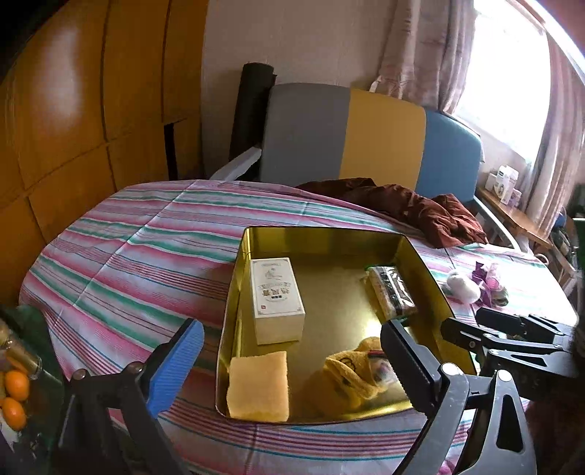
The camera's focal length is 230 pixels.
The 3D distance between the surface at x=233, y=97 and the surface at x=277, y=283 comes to 131.6 centimeters.
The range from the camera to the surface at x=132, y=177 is 75.9 centimeters.
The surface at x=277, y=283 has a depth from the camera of 25.6 centimeters.
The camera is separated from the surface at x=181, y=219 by 44.8 centimeters.
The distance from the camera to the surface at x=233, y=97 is 106.8 centimeters.
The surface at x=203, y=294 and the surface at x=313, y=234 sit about 19.6 centimeters from each other.
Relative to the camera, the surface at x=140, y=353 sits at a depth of 21.5 centimeters.
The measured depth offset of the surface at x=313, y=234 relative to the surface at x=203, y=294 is 6.0 centimeters.
